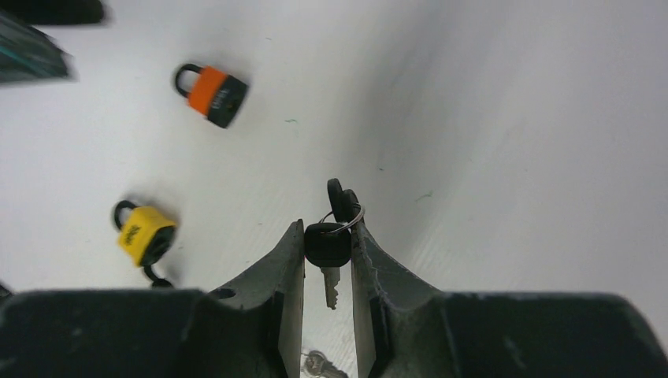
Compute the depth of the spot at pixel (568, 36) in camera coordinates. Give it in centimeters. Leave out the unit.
27.4
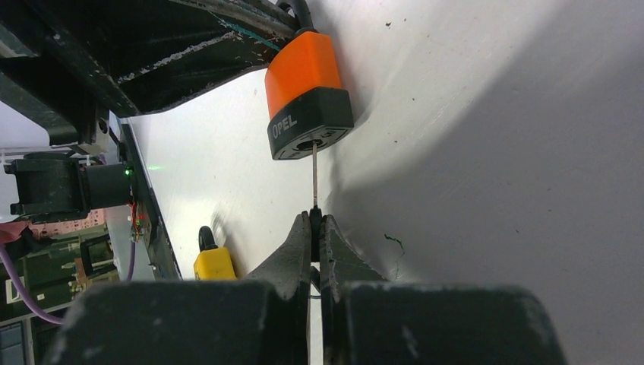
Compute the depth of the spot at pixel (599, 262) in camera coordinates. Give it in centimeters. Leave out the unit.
8.0
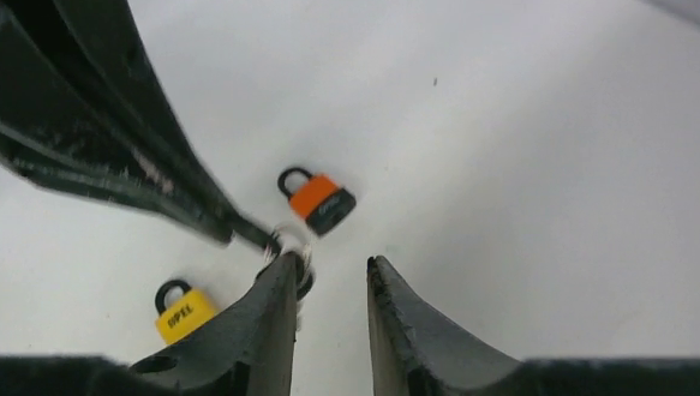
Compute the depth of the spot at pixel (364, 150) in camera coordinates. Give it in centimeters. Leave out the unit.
49.2
